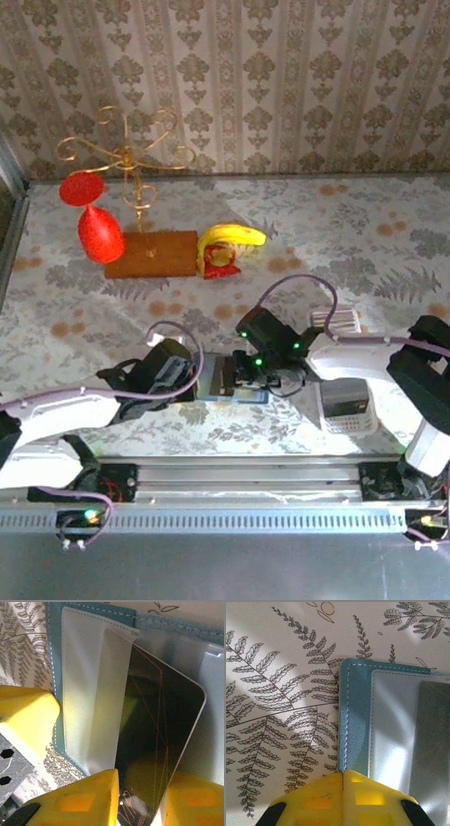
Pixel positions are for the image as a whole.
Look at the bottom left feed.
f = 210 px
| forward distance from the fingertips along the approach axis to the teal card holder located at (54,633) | 52 mm |
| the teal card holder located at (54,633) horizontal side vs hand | left |
